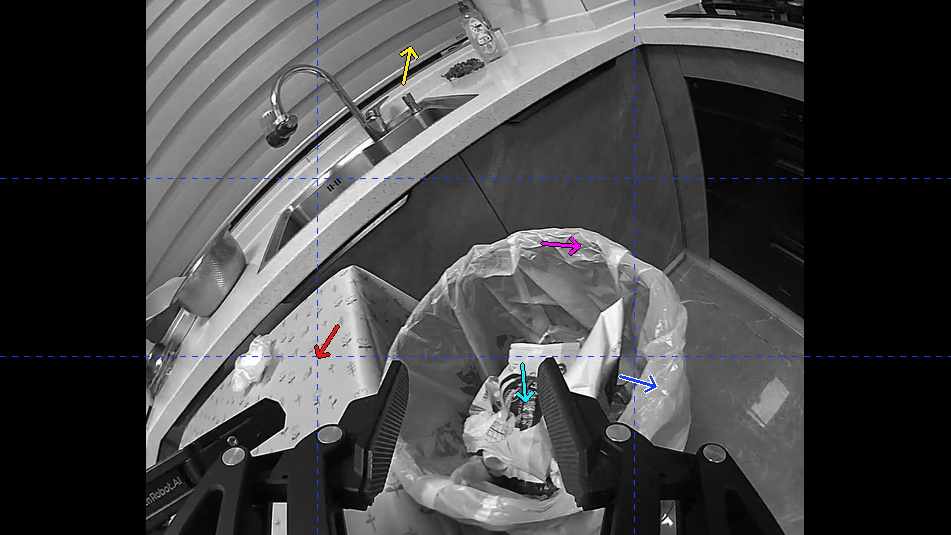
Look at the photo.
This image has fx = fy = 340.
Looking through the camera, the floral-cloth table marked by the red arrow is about 383 mm away.
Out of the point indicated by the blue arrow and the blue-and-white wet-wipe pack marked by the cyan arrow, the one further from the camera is the blue-and-white wet-wipe pack marked by the cyan arrow.
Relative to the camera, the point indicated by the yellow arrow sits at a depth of 948 mm.
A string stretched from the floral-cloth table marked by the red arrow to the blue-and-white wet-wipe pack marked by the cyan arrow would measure 261 mm.
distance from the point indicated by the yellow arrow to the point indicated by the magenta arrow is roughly 1021 mm
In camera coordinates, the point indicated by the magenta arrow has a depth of 288 mm.
